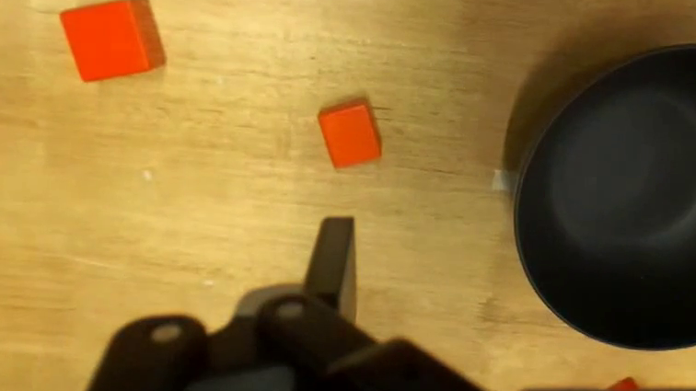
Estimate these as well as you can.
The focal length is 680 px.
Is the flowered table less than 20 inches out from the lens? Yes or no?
No flowered table in view, so I can't say.

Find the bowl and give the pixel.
(658, 184)

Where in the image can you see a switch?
I don't see the switch anywhere in the frame.

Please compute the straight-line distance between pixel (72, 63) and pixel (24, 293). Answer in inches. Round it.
About 6 inches apart.

